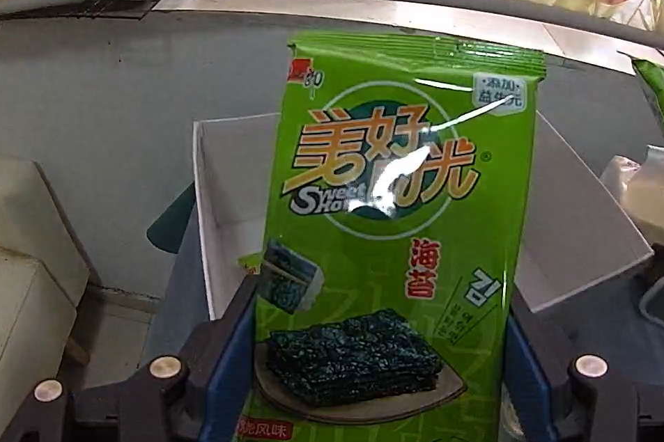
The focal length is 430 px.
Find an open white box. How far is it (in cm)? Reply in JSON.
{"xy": [568, 226], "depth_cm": 34.5}
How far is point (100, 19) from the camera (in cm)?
40.4
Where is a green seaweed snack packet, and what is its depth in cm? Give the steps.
Pixel: (401, 247)
Opposite edges: (263, 256), (511, 293)
Size in pixels = sqrt((511 - 263)**2 + (293 - 256)**2) = 251 px
Physical size ~ 6.3 cm
Depth = focal length * physical size / size in pixels = 430 * 6.3 / 251 = 10.8 cm
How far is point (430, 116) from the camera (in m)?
0.11
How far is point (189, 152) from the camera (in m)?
0.54
